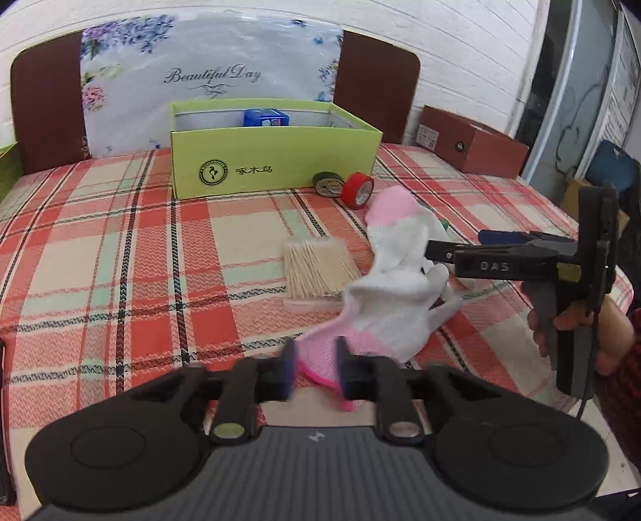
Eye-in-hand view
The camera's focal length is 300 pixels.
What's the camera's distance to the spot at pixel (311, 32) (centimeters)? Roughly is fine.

42 cm

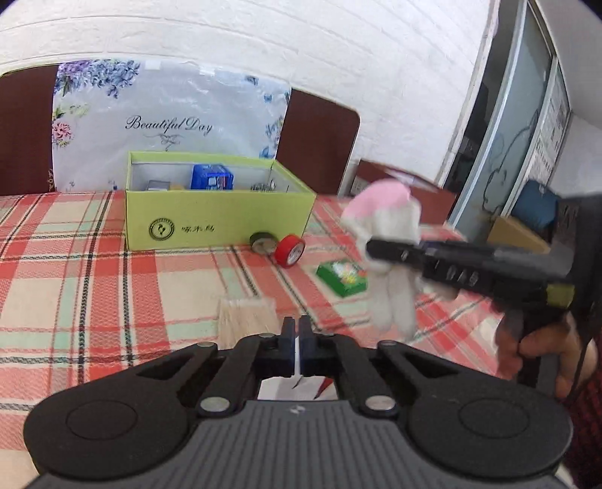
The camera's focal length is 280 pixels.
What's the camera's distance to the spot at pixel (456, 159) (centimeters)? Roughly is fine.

96 cm

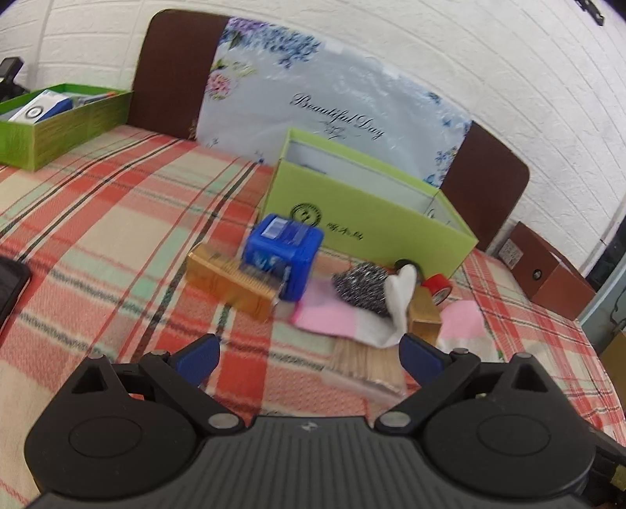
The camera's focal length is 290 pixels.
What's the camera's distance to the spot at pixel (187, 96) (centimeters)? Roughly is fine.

43 cm

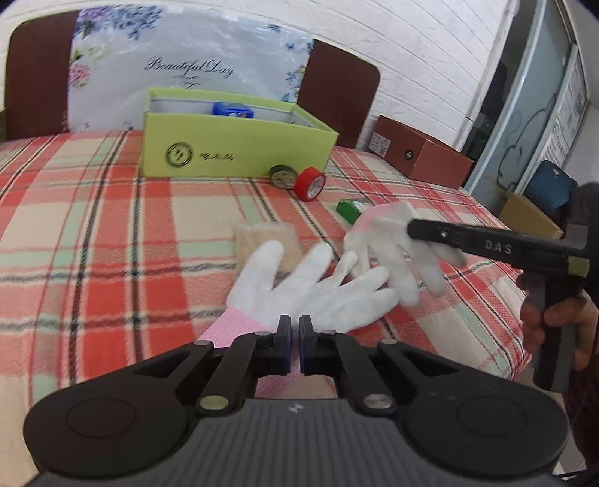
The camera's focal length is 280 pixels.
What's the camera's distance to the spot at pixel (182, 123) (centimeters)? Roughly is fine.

28 cm

